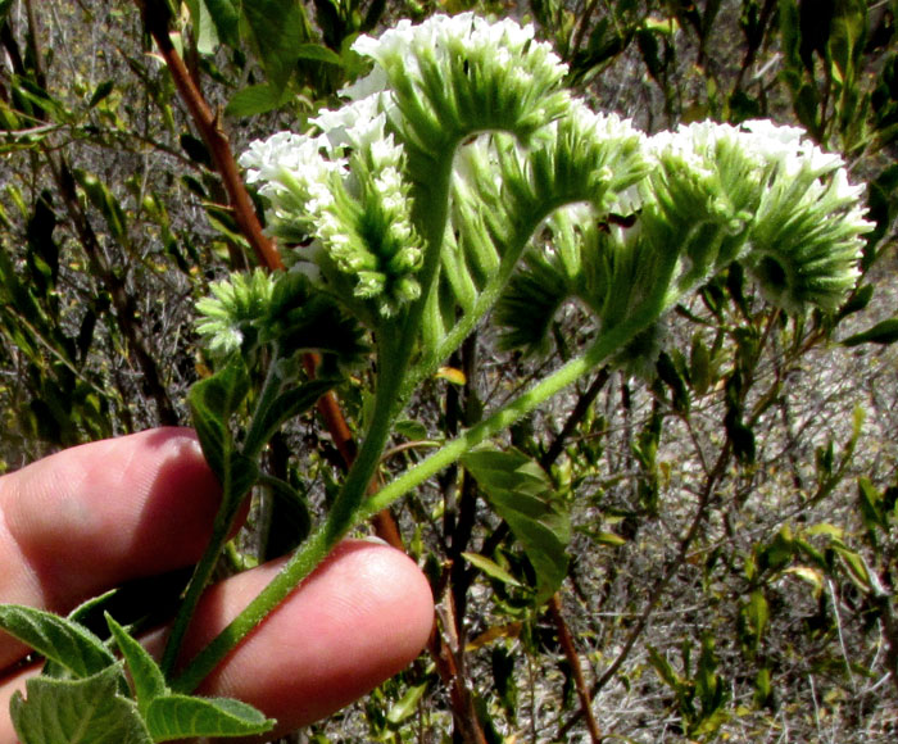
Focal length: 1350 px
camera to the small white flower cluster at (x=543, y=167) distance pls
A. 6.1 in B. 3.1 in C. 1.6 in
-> A
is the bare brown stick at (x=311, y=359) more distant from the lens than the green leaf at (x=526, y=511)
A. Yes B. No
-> A
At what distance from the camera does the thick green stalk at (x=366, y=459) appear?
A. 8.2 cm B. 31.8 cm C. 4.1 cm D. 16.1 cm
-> D
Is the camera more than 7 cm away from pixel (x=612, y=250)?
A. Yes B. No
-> A
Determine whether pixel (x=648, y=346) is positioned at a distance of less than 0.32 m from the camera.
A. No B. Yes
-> B
